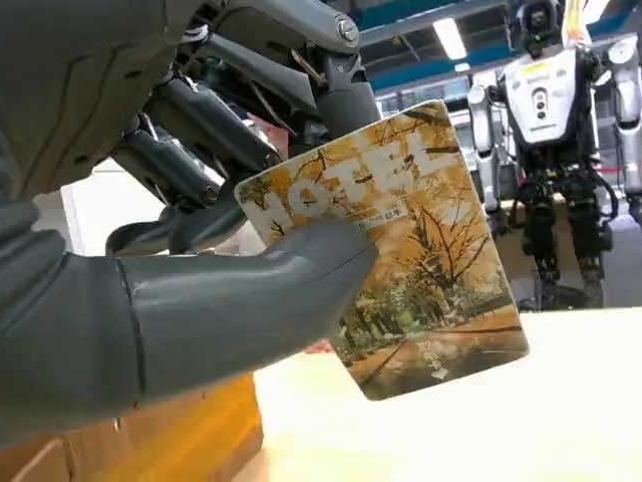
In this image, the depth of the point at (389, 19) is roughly 334.4 cm.
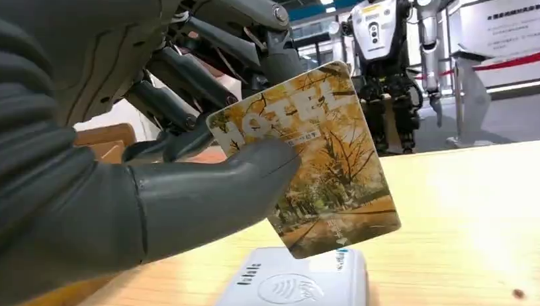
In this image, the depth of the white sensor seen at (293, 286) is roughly 15.7 cm.
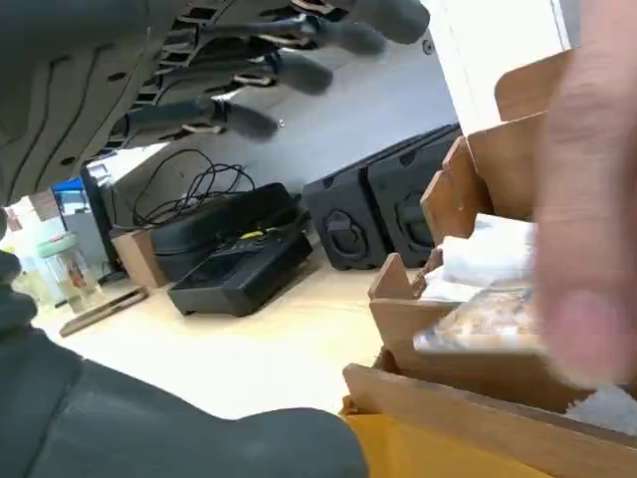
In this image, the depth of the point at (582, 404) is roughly 9.3 cm.
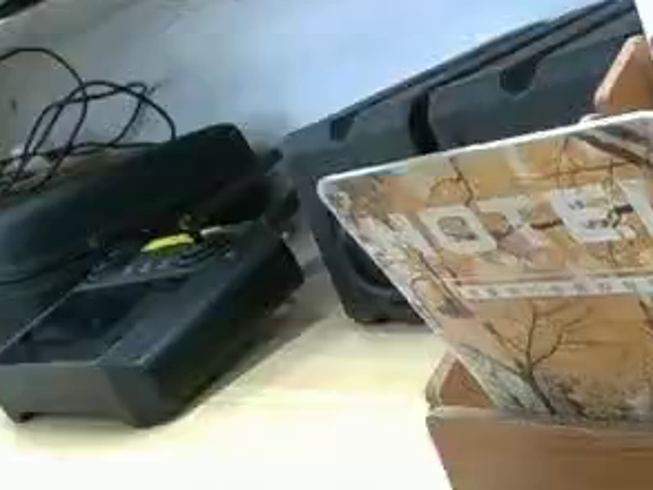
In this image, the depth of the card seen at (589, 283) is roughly 11.1 cm.
